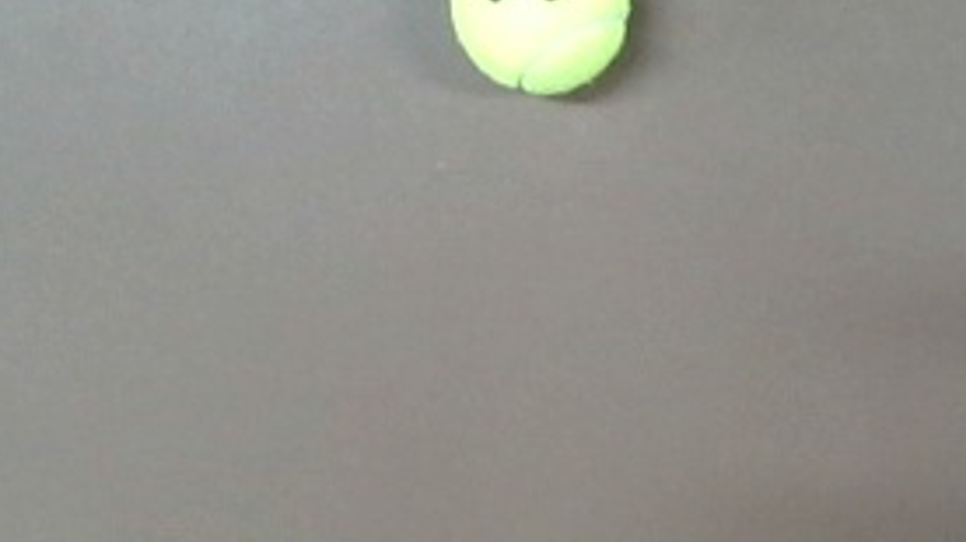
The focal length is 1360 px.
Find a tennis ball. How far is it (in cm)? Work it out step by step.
Position in the image: (537, 1)
Edge pixels: (449, 1), (628, 1)
Size in pixels = 628 - 449 = 179 px
Real size: about 6.8 cm
Depth = focal length * real size / size in pixels = 1360 * 6.8 / 179 = 51.7 cm
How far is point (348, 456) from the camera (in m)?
0.615
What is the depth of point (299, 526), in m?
0.624
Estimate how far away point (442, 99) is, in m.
0.575
